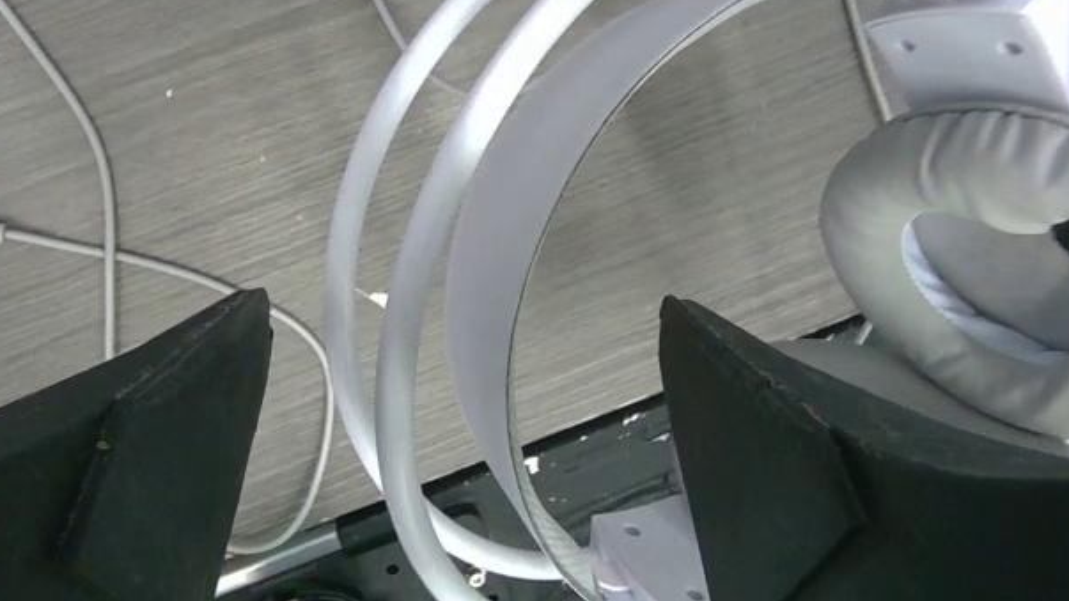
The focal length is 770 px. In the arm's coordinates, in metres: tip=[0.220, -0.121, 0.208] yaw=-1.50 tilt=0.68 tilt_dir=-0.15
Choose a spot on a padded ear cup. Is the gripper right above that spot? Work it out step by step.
Padded ear cup: at (952, 188)
Spot straight below the gripper: (456, 289)
Error right in the picture ≈ 0.115 m
Error up in the picture ≈ 0.017 m
Picture right, in the arm's axes = (cos(yaw), sin(yaw)) = (cos(-1.50), sin(-1.50)) = (0.071, -0.997)
Picture up, in the arm's axes = (-sin(yaw), cos(yaw)) = (0.997, 0.071)
Move = error right * picture right + error up * picture up = 0.115 * (0.071, -0.997) + 0.017 * (0.997, 0.071) = (0.025, -0.113) m
Target = tip + move = (0.220, -0.121) + (0.025, -0.113) = (0.245, -0.234) m
Distance to move = sqrt(0.025^2 + (-0.113)^2) = 0.116 m
Lined up (within 0.02 m)? 0.116 >= 0.02, so no
